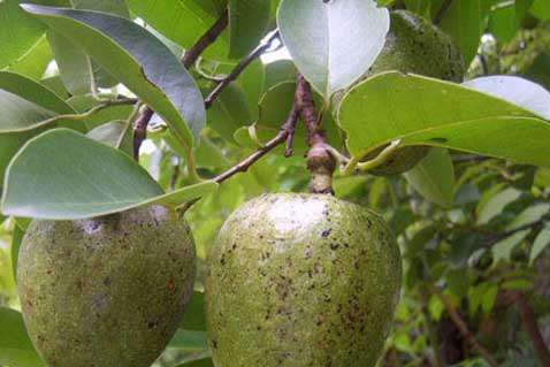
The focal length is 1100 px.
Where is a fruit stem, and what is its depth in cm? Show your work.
Position in the image: (314, 142)
Edges: (299, 74), (326, 193)
Span in pixels = √((326 − 299)² + (193 − 74)²) = 122 px
True span ≈ 5.4 cm
Depth = focal length × true span / span in pixels = 1100 × 5.4 / 122 = 48.7 cm
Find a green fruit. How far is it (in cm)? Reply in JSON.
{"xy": [298, 311], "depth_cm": 43.1}
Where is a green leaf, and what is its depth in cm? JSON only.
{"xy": [449, 121], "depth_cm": 42.3}
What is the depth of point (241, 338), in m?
0.442
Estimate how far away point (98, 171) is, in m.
0.401
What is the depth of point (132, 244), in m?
0.460
